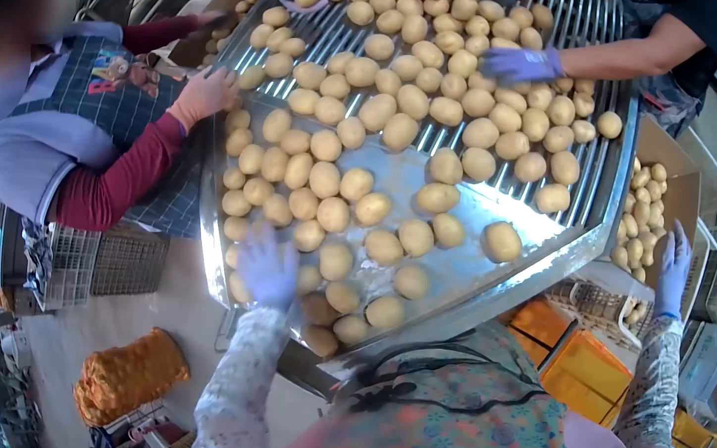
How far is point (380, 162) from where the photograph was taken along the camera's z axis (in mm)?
590

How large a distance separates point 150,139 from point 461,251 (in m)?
0.590

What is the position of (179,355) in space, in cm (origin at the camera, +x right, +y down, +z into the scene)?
(-100.4, 70.5, 136.0)

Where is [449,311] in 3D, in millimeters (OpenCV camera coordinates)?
(158, 152, 498)

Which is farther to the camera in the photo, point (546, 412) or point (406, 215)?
point (406, 215)

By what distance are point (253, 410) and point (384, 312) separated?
288 mm

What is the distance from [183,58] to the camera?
0.792 metres

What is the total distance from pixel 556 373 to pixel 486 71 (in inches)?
43.43

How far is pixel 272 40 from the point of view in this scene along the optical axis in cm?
63.5

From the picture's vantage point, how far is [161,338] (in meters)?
1.384

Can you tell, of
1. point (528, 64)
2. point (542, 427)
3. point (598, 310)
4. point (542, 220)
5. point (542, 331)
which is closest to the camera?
point (542, 427)

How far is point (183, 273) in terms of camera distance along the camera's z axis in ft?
4.832

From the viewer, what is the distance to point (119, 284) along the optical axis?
1189 millimetres

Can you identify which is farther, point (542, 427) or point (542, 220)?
point (542, 220)

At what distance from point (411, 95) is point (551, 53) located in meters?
0.295

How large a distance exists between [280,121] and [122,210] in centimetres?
36.1

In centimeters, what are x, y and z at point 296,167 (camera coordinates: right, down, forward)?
(-12.0, -11.0, 58.0)

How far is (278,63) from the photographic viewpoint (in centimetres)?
61.8

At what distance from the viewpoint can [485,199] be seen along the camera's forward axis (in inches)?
21.19

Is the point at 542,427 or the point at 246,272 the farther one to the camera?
the point at 246,272

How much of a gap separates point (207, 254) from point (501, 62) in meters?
0.709

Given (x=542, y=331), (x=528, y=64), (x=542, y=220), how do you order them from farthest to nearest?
(x=542, y=331), (x=542, y=220), (x=528, y=64)

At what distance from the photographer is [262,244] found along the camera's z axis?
536 millimetres
